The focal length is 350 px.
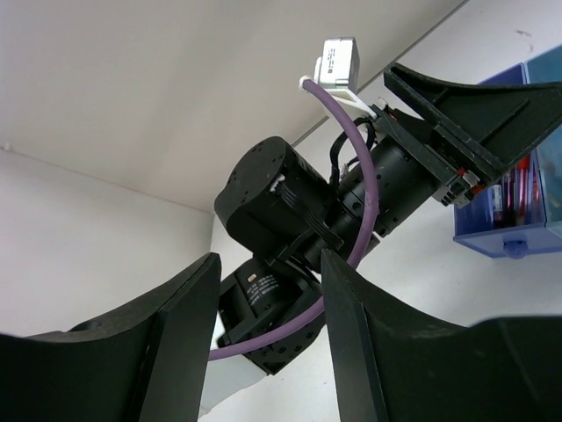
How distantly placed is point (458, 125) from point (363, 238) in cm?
9.4

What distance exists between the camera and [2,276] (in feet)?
2.392

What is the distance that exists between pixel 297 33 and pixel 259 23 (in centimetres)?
6.4

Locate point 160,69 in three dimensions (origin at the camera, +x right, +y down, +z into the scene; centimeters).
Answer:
(-22.6, -26.6, 63.6)

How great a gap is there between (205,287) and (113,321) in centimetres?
4.3

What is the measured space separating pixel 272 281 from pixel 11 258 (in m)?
0.772

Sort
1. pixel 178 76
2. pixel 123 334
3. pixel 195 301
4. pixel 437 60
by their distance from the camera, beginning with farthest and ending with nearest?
pixel 178 76, pixel 437 60, pixel 195 301, pixel 123 334

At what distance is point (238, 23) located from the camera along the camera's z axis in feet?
1.826

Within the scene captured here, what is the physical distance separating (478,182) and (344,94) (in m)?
0.110

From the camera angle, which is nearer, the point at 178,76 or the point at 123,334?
the point at 123,334

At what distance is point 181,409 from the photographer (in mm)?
90

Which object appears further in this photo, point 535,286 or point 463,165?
point 535,286

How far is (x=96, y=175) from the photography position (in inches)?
36.72

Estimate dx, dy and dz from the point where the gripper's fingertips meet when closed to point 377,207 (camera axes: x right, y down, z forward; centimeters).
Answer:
(6.4, -2.3, 6.8)

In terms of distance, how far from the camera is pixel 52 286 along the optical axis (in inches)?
30.53

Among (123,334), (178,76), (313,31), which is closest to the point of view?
(123,334)

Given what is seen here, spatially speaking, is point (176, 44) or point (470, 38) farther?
point (176, 44)

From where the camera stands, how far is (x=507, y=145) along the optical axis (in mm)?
208

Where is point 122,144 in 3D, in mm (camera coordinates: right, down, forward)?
(-383, -164, 824)

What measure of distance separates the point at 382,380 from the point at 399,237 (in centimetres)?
43.2

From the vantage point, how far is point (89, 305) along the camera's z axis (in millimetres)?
802

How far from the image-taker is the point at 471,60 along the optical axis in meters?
0.460

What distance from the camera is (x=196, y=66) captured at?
0.630 meters

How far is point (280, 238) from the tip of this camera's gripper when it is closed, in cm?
8.7

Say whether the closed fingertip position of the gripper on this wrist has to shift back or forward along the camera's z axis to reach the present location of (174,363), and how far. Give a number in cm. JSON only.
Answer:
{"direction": "back", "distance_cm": 6.4}

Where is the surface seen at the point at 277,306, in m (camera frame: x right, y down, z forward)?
(-0.004, 0.065, 0.242)

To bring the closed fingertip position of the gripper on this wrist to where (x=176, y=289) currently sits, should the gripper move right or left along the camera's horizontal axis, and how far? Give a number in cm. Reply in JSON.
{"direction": "left", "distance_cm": 2.5}
